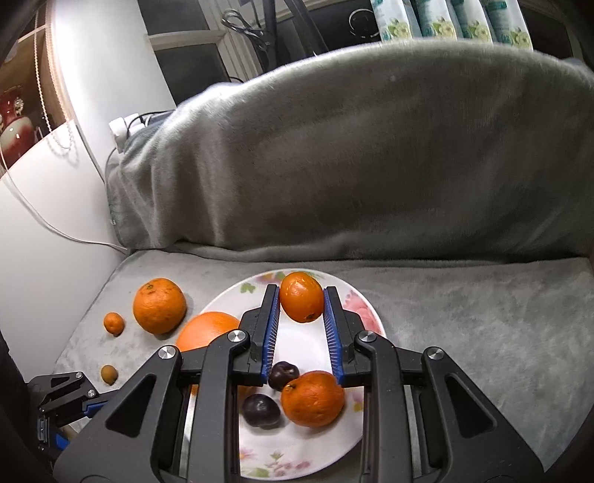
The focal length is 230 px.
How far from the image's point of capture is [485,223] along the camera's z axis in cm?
14.8

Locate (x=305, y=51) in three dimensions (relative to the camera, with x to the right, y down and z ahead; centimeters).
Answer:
(4.4, -119.0, 114.1)

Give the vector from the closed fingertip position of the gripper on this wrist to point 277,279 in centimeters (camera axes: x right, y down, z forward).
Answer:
(-2.1, 0.6, 8.1)

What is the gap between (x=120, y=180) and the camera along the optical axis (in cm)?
33.5

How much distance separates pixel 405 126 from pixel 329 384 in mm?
174

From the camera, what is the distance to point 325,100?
14.5 cm

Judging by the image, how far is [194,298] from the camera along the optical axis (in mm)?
266

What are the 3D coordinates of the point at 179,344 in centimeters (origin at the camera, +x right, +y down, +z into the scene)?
(-9.1, 8.4, 14.3)

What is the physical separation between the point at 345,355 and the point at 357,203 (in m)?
0.15

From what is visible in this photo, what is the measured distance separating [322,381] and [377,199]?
14.5 centimetres

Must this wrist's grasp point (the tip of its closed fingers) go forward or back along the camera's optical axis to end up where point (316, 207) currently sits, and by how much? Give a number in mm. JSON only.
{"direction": "forward", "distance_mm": 82}

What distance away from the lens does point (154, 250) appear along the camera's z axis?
16.51 inches

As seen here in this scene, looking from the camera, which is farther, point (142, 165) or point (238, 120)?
point (142, 165)

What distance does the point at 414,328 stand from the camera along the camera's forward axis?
0.15 m

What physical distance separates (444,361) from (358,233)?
0.560ft

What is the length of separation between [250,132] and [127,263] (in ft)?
1.51

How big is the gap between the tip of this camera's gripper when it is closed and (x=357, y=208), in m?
0.10

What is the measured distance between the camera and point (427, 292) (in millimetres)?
172

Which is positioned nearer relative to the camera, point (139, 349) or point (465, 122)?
point (465, 122)

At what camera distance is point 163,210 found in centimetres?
29.0

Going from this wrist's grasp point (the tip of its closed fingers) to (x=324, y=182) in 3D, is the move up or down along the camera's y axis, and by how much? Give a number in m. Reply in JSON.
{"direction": "up", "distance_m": 0.080}

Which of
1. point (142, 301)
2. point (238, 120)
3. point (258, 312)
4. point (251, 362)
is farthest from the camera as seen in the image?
point (142, 301)

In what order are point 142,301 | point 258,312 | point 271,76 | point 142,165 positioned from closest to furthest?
point 258,312, point 271,76, point 142,301, point 142,165

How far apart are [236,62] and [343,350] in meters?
1.09

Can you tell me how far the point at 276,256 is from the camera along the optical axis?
27.9 centimetres

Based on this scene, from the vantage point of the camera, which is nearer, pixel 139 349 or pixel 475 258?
pixel 475 258

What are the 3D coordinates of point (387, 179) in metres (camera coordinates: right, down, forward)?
(0.070, -0.043, 0.167)
